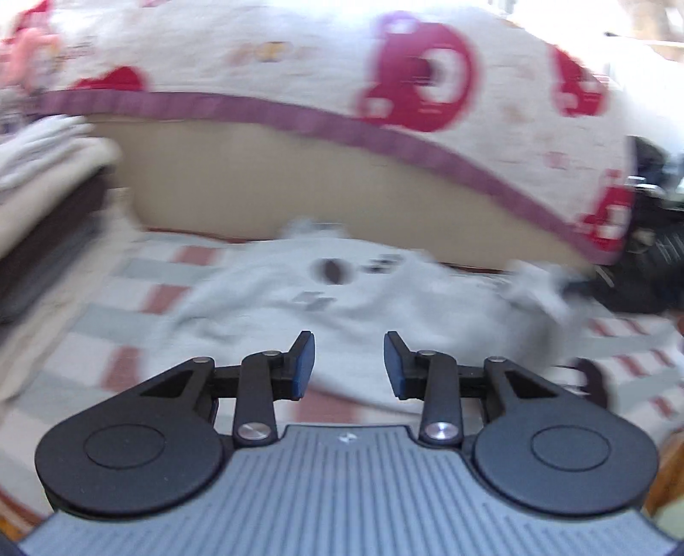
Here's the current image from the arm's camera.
In camera coordinates, the surface at 419,369 has a depth of 99 millimetres.
Taking depth into account, the surface at 330,241 and the sweatshirt at 299,300 are 157 millimetres apart.
Seen from the camera, of the sweatshirt at 299,300 and the surface at 352,393 the further one is the sweatshirt at 299,300.
